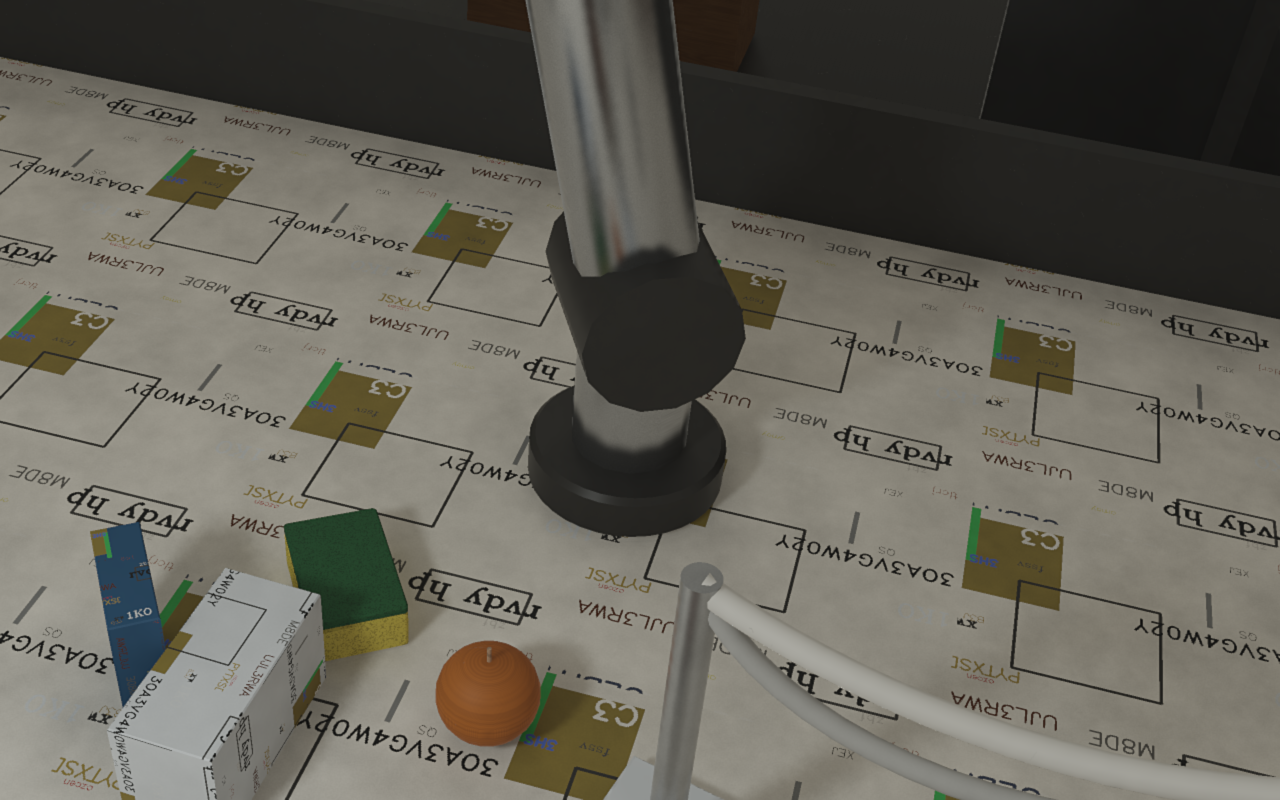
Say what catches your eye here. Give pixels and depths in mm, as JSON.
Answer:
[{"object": "box", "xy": [222, 694], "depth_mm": 810}]

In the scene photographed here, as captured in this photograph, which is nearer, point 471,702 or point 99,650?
point 471,702

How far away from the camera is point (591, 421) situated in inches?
39.77

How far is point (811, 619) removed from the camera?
98.3 cm

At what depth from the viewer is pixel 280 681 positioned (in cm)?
84.3

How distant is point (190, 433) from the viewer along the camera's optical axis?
107.2 centimetres

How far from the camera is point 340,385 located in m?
1.126

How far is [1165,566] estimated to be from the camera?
1047 millimetres

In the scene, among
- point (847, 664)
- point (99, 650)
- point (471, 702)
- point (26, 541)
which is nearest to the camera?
point (847, 664)

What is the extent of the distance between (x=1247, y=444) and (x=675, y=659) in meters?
0.627

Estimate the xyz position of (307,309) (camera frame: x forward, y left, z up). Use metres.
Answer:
(1.194, 0.256, 0.070)

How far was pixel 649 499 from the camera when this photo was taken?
1007 mm

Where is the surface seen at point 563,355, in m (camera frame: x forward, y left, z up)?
(1.175, 0.058, 0.034)

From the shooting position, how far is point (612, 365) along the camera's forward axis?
0.939 meters

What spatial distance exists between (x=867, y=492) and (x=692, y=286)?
0.810 ft

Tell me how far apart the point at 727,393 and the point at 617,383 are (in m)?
0.220

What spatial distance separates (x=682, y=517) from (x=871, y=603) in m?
0.135

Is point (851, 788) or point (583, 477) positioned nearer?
point (851, 788)
